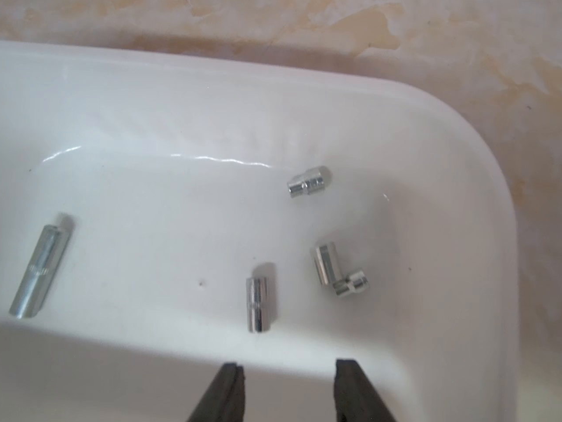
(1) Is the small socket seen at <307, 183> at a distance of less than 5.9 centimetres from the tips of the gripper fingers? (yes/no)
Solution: no
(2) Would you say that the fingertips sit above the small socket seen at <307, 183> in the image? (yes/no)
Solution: no
